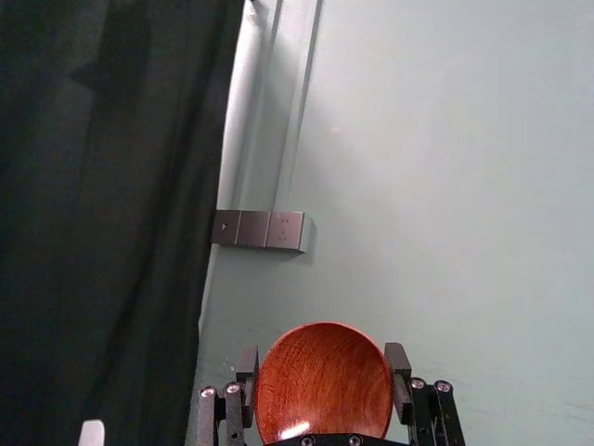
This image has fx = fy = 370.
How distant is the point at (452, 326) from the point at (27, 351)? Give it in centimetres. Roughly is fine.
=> My estimate is 80 centimetres.
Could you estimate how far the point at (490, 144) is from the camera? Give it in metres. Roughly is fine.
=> The point at (490, 144) sits about 0.68 metres away.
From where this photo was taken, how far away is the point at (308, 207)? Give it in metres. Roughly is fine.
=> Depth: 0.85 metres.
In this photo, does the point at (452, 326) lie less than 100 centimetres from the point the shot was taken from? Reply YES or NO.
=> YES
